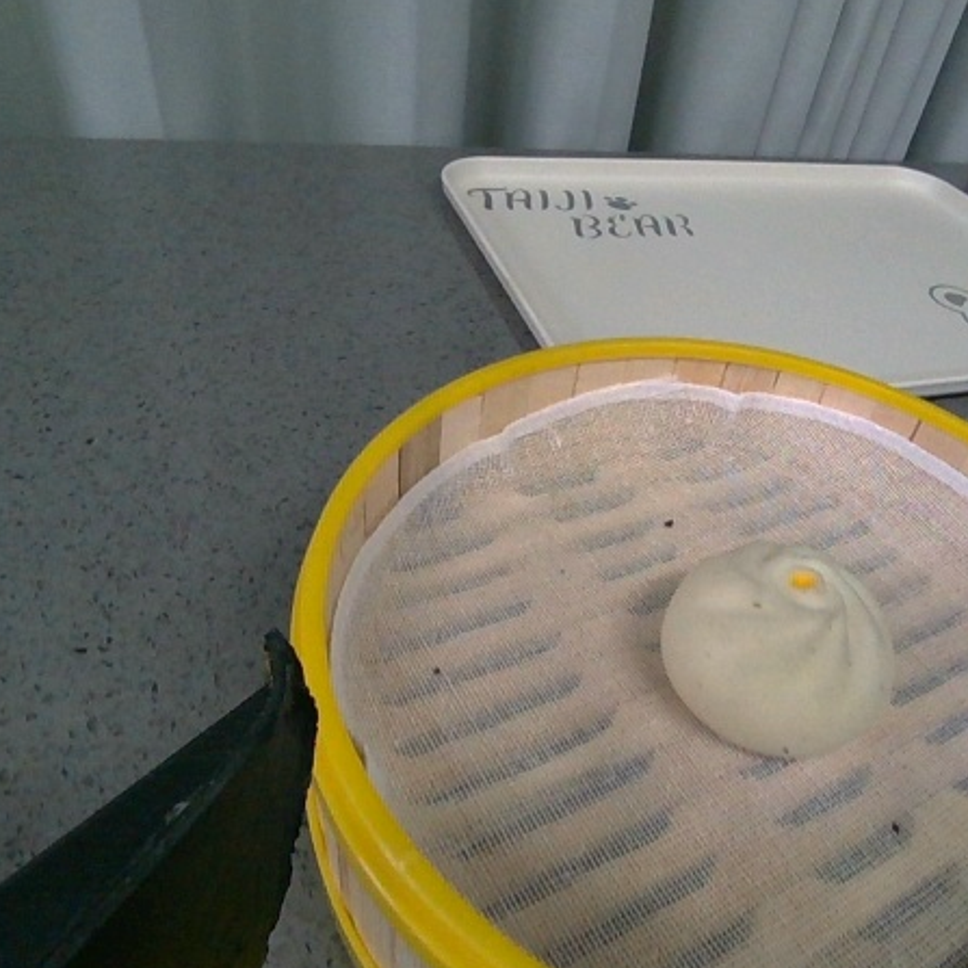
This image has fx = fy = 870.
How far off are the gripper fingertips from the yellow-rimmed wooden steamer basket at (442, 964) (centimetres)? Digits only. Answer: 6.4
